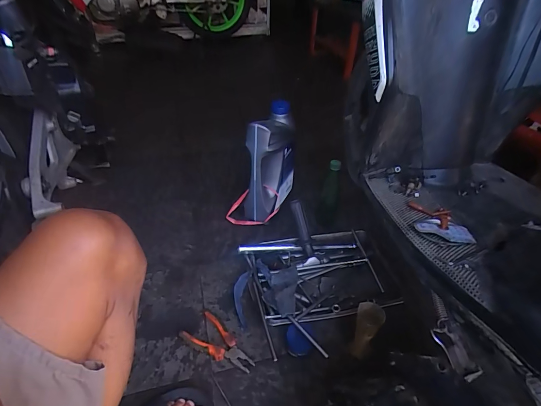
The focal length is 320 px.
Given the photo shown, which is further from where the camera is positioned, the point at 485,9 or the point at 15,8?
the point at 15,8

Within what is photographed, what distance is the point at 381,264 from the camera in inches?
32.78

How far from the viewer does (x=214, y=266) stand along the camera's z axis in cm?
86.5

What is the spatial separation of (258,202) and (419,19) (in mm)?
572

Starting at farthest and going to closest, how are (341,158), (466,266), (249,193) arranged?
(341,158), (249,193), (466,266)

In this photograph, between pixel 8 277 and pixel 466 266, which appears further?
pixel 466 266

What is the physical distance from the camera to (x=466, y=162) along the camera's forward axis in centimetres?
72.9

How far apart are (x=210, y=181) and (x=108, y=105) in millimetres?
578

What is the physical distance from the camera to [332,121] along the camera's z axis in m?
1.519

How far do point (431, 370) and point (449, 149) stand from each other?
487 mm

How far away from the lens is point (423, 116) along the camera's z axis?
26.92 inches

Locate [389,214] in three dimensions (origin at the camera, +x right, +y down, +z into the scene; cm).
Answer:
(23.1, 2.3, 62.4)

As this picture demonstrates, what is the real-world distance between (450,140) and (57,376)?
77.9 centimetres

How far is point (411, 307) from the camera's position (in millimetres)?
746

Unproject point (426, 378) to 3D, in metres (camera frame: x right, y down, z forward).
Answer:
(0.197, 0.221, 0.407)

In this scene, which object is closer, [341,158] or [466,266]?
[466,266]

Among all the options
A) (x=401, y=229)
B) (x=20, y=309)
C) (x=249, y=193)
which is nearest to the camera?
(x=20, y=309)

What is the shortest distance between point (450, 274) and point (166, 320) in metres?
0.592

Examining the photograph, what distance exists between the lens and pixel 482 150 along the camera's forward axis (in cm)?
78.2

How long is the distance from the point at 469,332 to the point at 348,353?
274 mm

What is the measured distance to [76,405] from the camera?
1.084 feet

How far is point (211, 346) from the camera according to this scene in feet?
2.213

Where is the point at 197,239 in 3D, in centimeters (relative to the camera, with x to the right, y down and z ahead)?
(-21.1, 10.6, 93.7)
